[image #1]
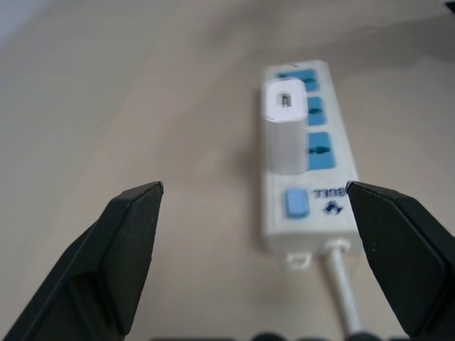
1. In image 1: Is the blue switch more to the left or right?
right
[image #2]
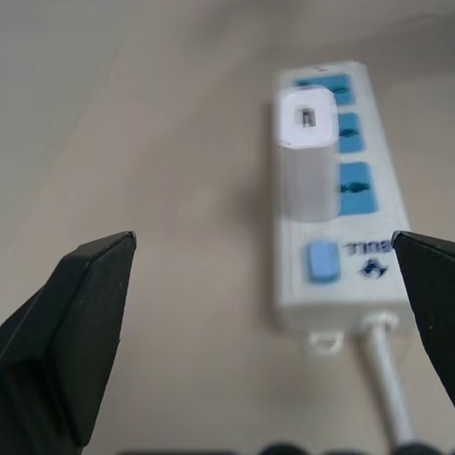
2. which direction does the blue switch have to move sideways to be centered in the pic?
left
